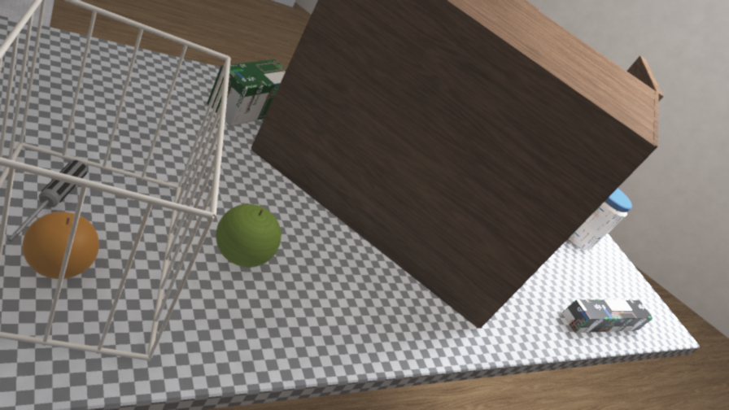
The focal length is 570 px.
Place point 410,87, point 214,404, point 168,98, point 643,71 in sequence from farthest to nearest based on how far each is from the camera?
point 643,71, point 410,87, point 168,98, point 214,404

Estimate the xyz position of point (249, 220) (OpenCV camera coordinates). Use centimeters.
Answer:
(-14.0, 1.9, 69.6)

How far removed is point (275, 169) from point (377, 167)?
183 millimetres

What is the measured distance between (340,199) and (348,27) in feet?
0.854

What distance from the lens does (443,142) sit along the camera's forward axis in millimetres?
781

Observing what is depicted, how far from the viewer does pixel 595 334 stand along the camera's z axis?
1.013 meters

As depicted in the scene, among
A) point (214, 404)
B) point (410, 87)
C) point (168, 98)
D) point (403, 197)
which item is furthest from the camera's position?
point (403, 197)

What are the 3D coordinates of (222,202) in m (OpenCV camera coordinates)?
(-0.201, -0.004, 0.808)

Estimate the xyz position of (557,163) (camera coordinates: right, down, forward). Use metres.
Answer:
(0.245, -0.052, 0.725)

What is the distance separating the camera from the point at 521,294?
99.4cm

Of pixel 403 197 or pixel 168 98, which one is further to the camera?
pixel 403 197

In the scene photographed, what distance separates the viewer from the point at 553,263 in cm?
112.8

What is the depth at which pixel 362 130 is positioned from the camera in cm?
82.8

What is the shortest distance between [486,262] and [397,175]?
18.0 cm

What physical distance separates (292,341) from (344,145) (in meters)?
0.306

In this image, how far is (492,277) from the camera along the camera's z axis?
2.713 feet

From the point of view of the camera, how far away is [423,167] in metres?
0.808

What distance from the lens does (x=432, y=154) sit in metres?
0.795

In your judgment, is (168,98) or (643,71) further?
(643,71)

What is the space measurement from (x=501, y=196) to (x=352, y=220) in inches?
9.47

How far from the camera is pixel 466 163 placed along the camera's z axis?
0.778 metres

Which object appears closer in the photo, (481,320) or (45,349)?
(45,349)

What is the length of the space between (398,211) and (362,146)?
109 mm
